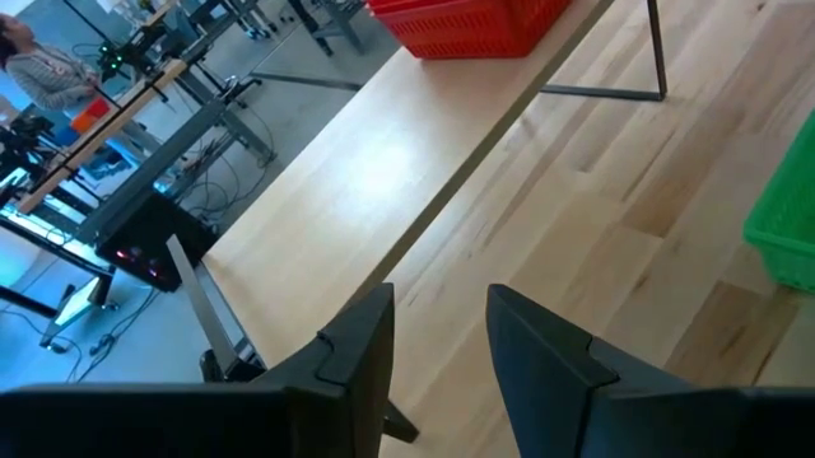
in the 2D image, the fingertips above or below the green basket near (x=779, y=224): below
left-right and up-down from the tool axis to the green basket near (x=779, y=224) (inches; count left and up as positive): (-8, -1)
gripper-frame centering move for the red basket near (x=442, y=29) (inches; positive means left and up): (-1, 4)
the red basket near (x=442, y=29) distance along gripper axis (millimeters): 270
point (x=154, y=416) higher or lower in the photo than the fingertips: lower
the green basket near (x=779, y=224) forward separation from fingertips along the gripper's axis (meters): 0.14
